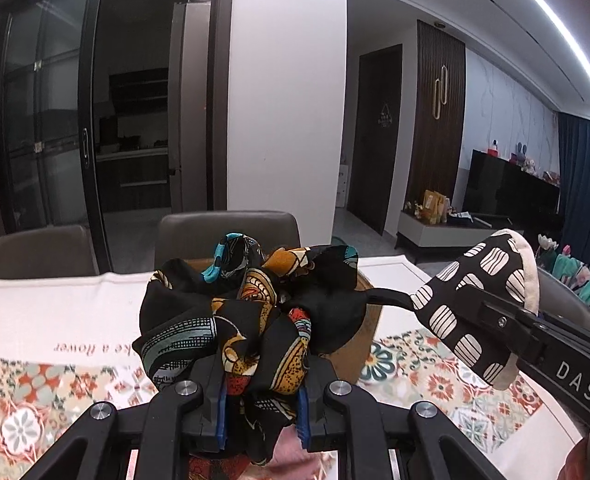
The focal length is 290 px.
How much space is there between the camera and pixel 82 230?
56.9 cm

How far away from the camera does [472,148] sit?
8.371 feet

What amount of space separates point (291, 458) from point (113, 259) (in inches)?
92.07

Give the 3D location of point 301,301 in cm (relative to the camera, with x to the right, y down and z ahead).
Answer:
(0.3, 2.4, 11.2)

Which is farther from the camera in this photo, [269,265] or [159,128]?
[159,128]

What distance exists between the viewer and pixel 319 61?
48.62 inches

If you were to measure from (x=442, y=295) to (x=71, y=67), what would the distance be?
1.754 meters

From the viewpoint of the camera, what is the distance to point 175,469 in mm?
42

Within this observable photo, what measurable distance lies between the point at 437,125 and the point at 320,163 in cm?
168.1

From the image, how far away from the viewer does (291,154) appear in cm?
139.6

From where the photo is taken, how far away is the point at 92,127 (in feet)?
3.720

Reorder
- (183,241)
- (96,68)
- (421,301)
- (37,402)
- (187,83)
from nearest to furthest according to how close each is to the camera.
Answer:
(421,301) < (37,402) < (183,241) < (187,83) < (96,68)

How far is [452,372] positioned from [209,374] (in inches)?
18.67

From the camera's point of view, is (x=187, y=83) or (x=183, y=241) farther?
(x=187, y=83)

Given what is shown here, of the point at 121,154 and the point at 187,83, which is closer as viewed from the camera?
the point at 187,83

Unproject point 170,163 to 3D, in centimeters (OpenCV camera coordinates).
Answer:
(-69.7, -45.2, 148.1)

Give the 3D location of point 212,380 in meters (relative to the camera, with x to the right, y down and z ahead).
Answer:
(-0.024, 0.042, 0.076)

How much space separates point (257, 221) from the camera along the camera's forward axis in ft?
2.364

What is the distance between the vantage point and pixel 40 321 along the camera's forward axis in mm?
382

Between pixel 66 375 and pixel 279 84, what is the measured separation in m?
1.379

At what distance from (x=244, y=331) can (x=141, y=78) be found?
3.625 metres

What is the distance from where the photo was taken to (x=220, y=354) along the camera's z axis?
8.6 cm

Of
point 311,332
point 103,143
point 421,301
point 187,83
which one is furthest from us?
point 103,143
